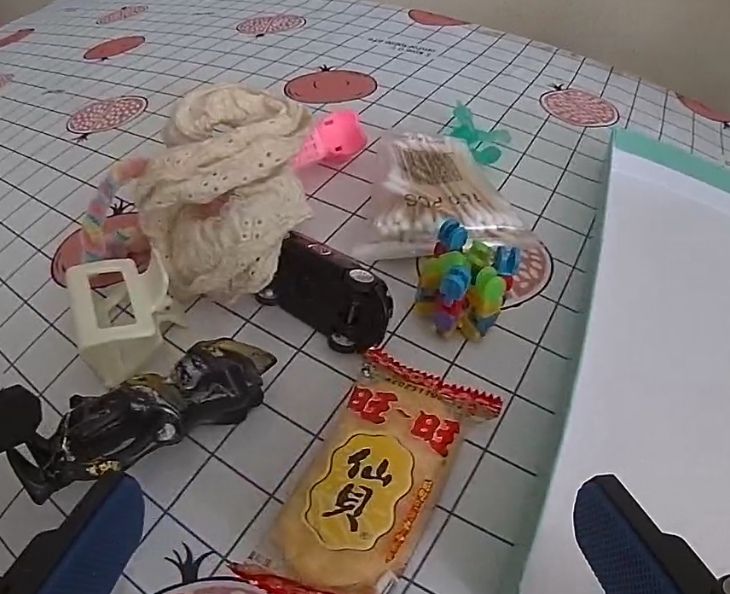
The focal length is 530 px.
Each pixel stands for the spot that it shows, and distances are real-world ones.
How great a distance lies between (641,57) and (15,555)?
650 mm

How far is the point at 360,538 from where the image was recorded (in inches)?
5.68

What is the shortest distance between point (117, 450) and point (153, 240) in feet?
0.34

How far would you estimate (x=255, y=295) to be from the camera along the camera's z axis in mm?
235

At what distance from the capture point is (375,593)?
0.14 meters

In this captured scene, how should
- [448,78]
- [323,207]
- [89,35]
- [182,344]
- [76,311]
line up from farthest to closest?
[89,35], [448,78], [323,207], [182,344], [76,311]

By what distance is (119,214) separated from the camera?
0.940ft

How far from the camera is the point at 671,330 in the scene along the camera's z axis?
22.7cm

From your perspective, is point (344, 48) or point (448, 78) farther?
point (344, 48)

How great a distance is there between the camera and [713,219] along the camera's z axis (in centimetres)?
28.7

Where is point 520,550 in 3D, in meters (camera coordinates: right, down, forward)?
(0.052, 0.083, 0.153)

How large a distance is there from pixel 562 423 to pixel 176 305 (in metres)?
0.17

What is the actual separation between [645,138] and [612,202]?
0.179ft

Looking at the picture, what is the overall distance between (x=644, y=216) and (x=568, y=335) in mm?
117

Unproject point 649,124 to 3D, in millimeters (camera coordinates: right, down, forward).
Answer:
(235, -145, 372)

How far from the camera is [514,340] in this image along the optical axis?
0.23 meters

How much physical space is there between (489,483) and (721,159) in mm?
349

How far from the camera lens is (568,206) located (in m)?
0.29

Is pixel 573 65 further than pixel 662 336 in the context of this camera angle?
Yes

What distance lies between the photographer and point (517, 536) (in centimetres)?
16.8

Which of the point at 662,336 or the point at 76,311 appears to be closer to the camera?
the point at 76,311

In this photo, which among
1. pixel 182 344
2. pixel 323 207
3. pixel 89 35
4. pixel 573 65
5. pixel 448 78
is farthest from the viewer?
pixel 89 35

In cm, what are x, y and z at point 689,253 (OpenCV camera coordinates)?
(19.0, -2.7, 26.4)
